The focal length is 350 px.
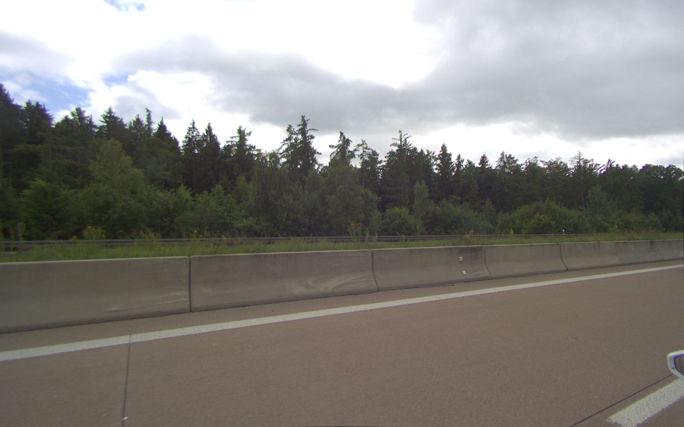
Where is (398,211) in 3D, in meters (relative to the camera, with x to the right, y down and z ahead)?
(7.83, -0.68, 51.13)

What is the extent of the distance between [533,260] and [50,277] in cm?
1080

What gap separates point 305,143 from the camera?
77117mm

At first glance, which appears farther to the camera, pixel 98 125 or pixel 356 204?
pixel 98 125

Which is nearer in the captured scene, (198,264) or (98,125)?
(198,264)

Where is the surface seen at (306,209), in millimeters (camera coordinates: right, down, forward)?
(-4832, -866, 44386)

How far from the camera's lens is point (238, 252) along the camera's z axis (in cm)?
606

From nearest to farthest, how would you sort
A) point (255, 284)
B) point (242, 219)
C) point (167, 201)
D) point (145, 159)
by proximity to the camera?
point (255, 284)
point (167, 201)
point (242, 219)
point (145, 159)

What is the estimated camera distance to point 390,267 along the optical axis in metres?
7.52

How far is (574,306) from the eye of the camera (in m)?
6.02

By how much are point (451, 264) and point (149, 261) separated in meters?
6.34

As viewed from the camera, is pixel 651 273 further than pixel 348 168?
No

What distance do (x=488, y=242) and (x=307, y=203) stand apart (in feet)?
119

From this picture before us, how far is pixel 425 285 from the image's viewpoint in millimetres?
7646

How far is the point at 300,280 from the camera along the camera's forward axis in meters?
6.43

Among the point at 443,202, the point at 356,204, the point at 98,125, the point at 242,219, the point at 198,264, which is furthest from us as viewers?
the point at 98,125

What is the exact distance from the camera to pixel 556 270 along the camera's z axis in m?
10.2

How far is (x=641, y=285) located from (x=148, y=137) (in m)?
75.5

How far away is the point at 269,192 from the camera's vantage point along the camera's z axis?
135 feet

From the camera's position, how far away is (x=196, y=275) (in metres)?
5.55

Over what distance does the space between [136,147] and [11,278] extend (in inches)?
2991

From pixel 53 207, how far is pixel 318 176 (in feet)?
93.9

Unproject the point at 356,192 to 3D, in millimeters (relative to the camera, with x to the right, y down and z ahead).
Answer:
(1629, -3018, 46820)
